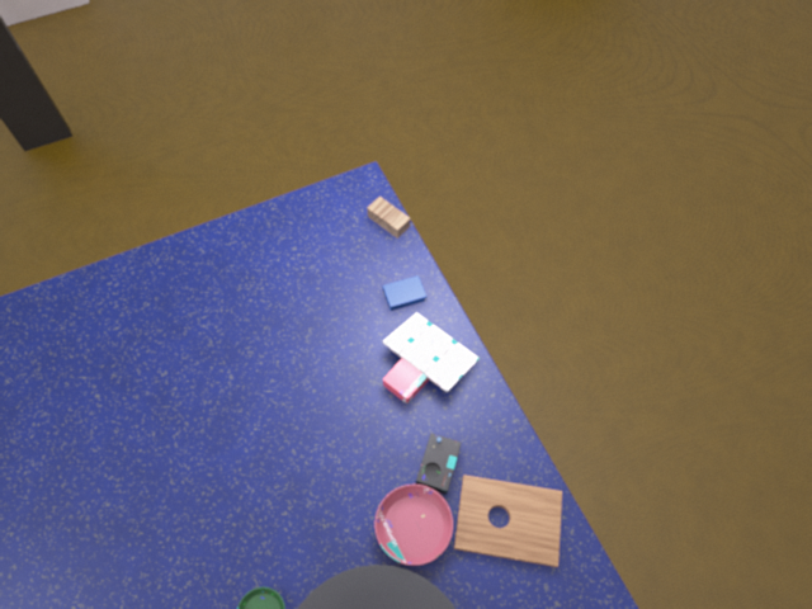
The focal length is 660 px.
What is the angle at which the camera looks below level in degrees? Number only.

61

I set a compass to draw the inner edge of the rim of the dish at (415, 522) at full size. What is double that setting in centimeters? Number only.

10.6

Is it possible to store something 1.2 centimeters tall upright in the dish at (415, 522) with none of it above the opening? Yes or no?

Yes

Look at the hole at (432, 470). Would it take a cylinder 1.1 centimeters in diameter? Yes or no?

Yes

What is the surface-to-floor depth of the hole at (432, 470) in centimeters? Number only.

1.0

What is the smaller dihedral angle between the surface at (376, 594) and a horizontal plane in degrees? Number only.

16

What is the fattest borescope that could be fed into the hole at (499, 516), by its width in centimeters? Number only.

3.3

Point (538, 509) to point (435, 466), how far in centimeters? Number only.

15.9

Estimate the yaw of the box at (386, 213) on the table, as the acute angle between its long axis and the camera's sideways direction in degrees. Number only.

42

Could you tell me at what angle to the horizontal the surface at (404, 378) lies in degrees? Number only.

0

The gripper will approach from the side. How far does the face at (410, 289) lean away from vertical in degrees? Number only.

90

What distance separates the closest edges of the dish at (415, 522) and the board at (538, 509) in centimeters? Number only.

1.0

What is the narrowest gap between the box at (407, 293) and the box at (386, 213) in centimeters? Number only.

9.3

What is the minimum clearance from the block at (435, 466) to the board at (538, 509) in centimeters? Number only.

1.6

